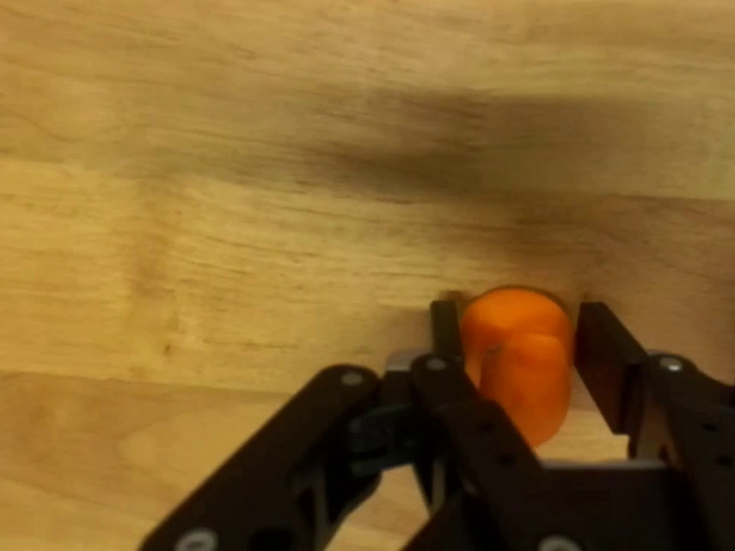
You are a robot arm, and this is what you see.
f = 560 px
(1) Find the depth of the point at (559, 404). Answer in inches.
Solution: Close to 6.0in.
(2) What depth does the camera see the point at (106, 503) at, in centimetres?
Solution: Roughly 22.8cm from the viewpoint.
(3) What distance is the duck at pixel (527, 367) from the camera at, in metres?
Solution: 0.149m or so.
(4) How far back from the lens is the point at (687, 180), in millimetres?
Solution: About 159mm from the camera.
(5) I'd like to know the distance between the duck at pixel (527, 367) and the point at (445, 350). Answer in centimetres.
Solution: It's about 3.0cm.
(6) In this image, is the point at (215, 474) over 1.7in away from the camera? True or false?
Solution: True.
